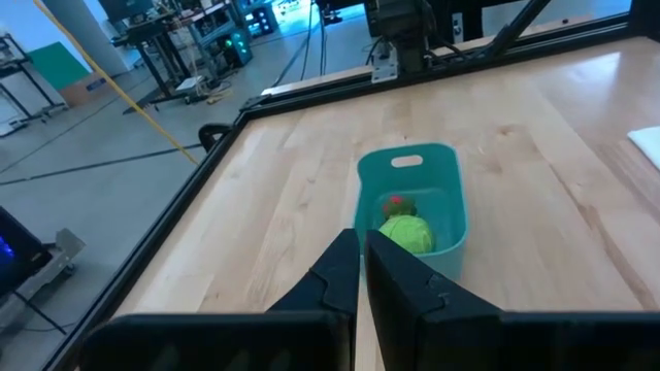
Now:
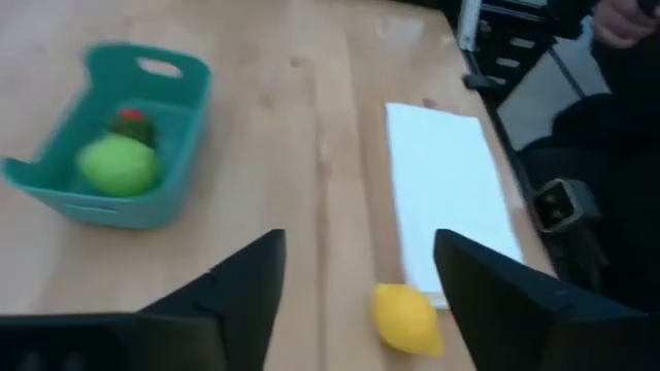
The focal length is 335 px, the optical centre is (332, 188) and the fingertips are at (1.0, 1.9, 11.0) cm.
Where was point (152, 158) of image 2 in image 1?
[427, 227]
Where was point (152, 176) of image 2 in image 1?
[431, 241]
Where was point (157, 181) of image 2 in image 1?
[434, 245]
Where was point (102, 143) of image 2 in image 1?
[389, 222]
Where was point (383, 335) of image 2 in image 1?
out of view
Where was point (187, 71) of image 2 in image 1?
[427, 157]
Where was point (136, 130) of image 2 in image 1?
[406, 209]
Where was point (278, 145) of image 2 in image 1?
[526, 199]
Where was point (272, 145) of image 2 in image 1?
[520, 200]
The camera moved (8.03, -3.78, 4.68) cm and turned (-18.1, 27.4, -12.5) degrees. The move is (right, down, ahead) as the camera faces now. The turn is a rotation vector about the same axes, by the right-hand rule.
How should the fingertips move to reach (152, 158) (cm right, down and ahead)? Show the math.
Same point in image 1: (427, 227)
Lens distortion: small
Without the rotation = (427, 227) rotated by (18.1, -27.4, 12.5) degrees = (265, 121)
Shift in x = 265 − 152 = 113 px
Pixels from centre = 265 − 332 = -67 px
Depth = (focal length × move right − pixels from centre × move ahead) ÷ shift = (335 × 8.03 − (-67) × 4.68) ÷ 113 = (2690.05 − (-313.56)) ÷ 113 = 3003.61 ÷ 113 = 26.6 cm
Right of the camera ≈ -14.5 cm
Down from the camera ≈ -2.4 cm
Offset = (right, down, depth) − fingertips = (-14.5, -2.4, 26.6) − (1.0, 1.9, 11.0) = (-15.5, -4.3, 15.6) cm
Between the fingers? no
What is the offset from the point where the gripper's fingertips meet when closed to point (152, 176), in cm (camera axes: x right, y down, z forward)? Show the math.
Same point in image 1: (431, 241)
Lens distortion: small
Without the rotation = (431, 241) rotated by (18.1, -27.4, 12.5) degrees = (265, 135)
Shift in x = 265 − 152 = 113 px
Pixels from centre = 265 − 332 = -67 px
Depth = (focal length × move right − pixels from centre × move ahead) ÷ shift = (335 × 8.03 − (-67) × 4.68) ÷ 113 = (2690.05 − (-313.56)) ÷ 113 = 3003.61 ÷ 113 = 26.6 cm
Right of the camera ≈ -14.5 cm
Down from the camera ≈ -1.0 cm
Offset = (right, down, depth) − fingertips = (-14.5, -1.0, 26.6) − (1.0, 1.9, 11.0) = (-15.5, -2.9, 15.6) cm
Between the fingers? no
